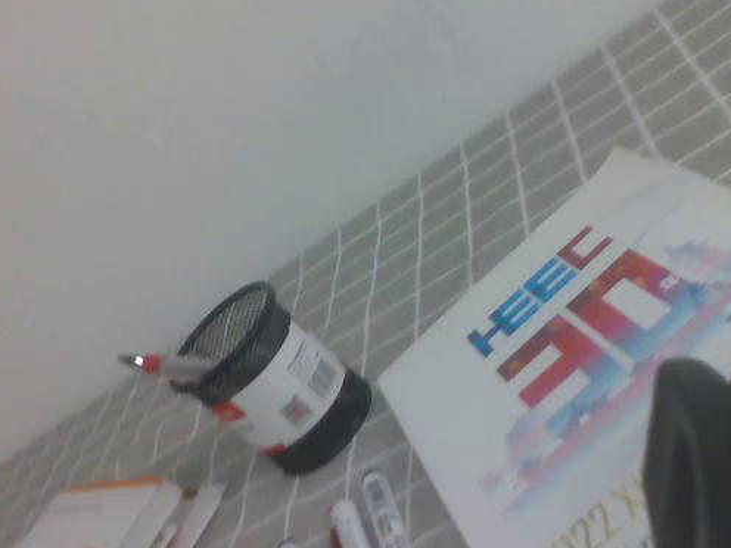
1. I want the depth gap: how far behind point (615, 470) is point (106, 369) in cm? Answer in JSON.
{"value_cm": 60.1}
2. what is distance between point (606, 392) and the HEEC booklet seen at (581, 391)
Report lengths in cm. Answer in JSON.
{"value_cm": 1.4}
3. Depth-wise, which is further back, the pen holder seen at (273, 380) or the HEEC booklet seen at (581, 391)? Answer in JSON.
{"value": "pen holder"}
